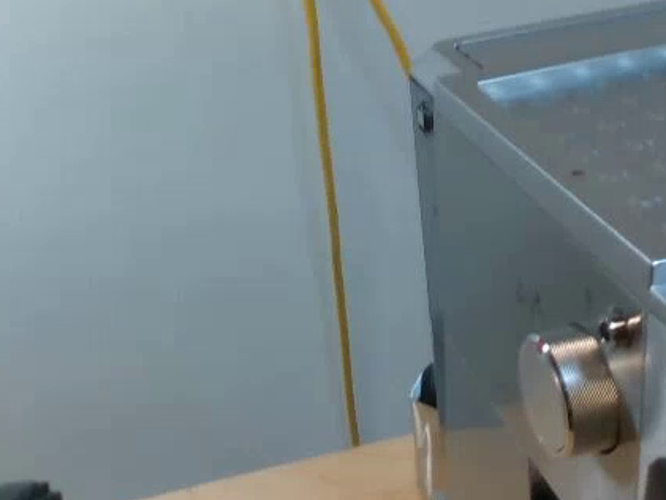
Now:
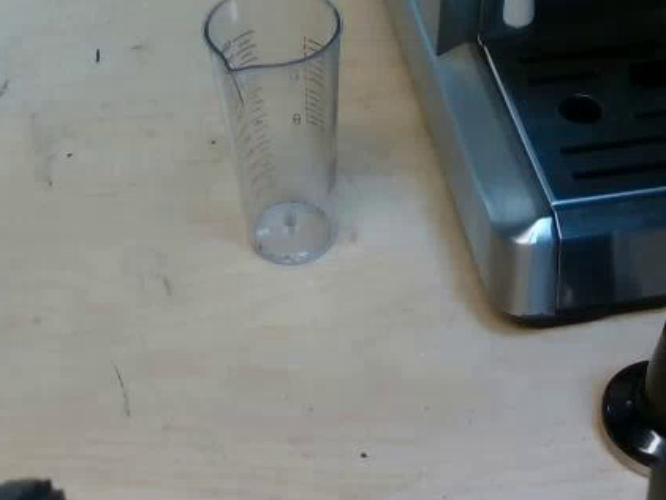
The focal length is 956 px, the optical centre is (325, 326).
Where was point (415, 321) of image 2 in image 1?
out of view
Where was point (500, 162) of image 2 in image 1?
out of view
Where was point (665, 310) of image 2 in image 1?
out of view
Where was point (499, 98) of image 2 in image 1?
out of view
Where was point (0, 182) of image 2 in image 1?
out of view
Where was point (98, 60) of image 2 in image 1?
out of view
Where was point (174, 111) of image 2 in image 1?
out of view
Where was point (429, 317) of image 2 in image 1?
out of view
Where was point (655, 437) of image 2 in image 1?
out of view
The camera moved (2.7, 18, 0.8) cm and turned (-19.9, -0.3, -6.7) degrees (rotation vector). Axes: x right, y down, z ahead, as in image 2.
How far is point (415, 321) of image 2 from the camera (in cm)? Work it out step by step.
Match in image 1: out of view, so can't triangulate
Depth ≈ 41.6 cm
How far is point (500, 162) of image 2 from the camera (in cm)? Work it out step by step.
Match in image 1: out of view, so can't triangulate
Depth ≈ 39.8 cm
